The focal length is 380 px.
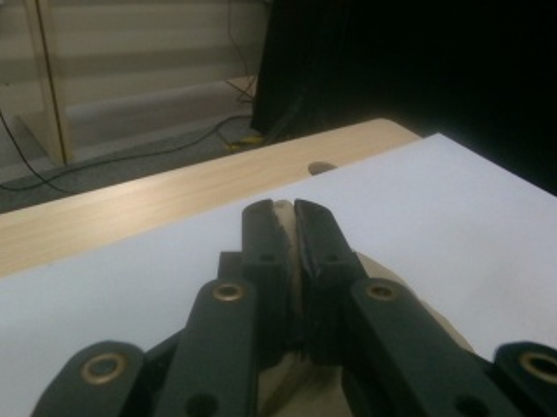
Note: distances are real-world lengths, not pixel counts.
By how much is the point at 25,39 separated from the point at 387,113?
3.976 ft

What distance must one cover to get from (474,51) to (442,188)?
0.803m

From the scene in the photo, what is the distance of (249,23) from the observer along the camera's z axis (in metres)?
1.609

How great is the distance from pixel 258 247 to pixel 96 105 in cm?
194.8

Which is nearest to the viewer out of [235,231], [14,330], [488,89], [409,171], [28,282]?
[14,330]

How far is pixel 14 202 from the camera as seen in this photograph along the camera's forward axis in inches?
46.50

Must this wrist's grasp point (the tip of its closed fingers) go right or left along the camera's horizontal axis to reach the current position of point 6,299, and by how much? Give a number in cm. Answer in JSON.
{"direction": "left", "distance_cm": 19.7}

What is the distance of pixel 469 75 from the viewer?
1.130 meters

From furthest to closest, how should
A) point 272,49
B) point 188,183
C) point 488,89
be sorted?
point 272,49 → point 488,89 → point 188,183

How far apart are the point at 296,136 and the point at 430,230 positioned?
1240mm

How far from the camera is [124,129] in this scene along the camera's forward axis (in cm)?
165.8

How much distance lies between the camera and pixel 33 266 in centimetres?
30.6

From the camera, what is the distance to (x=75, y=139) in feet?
4.978

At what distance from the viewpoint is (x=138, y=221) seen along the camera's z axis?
1.229ft

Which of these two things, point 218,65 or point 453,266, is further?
point 218,65

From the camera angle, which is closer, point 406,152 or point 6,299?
point 6,299

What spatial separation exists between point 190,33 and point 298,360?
62.56 inches

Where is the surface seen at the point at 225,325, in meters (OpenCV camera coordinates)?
(-0.009, 0.019, 0.062)

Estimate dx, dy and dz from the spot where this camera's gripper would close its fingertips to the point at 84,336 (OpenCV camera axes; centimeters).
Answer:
(-13.4, 8.1, 13.6)

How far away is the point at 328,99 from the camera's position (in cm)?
155.1

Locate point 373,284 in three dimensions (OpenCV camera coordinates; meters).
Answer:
(0.018, 0.015, 0.075)

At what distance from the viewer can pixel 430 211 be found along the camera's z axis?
465 mm

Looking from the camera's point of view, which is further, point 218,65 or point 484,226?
point 218,65

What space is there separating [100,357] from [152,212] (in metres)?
0.347

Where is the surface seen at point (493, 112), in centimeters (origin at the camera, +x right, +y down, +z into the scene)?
(58.5, -26.5, 108.0)

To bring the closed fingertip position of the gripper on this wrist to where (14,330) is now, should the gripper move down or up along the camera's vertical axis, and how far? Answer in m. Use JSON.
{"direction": "down", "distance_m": 0.076}

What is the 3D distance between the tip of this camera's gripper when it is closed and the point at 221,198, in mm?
324
